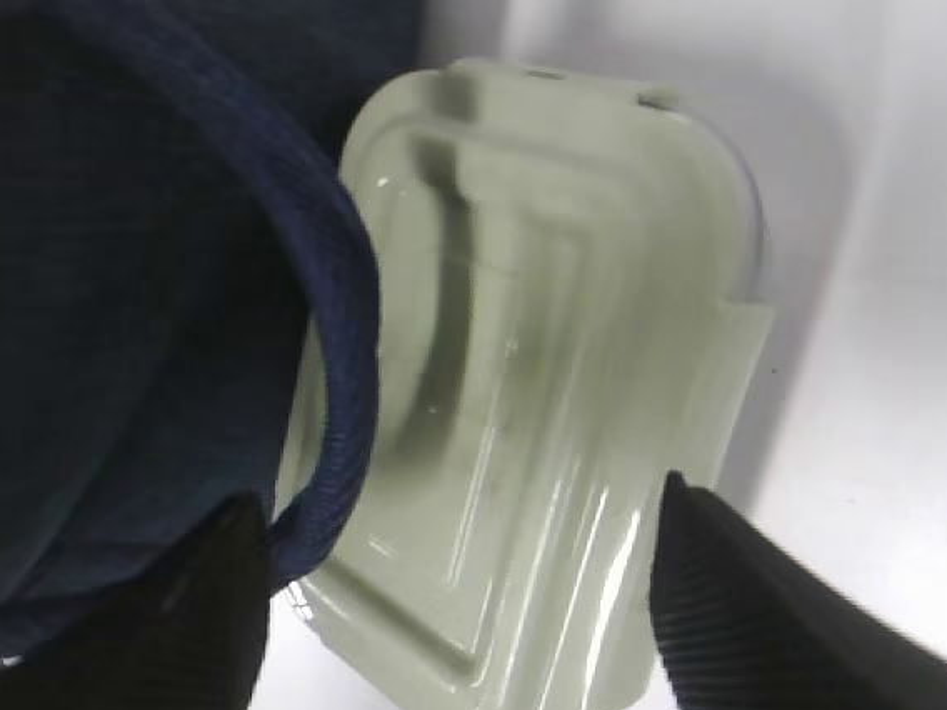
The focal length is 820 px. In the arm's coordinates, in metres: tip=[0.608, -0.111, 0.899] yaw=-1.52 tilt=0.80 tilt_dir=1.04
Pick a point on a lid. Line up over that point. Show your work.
Lid: at (549, 432)
Where the gripper would land: (622, 495)
Gap right in the image ≈ -0.015 m
Gap up in the image ≈ 0.012 m
Image right, in the arm's axes = (cos(yaw), sin(yaw)) = (cos(-1.52), sin(-1.52)) = (0.051, -0.999)
Image up, in the arm's axes = (-sin(yaw), cos(yaw)) = (0.999, 0.051)
Move = gap right × image right + gap up × image up = -0.015 × (0.051, -0.999) + 0.012 × (0.999, 0.051) = (0.011, 0.016) m
Goal = tip + move = (0.608, -0.111) + (0.011, 0.016) = (0.619, -0.095) m
Length of the move = √(0.011² + 0.016²) = 0.019 m
Lined up to begin with (within 0.02 m)? 0.019 < 0.02, so yes
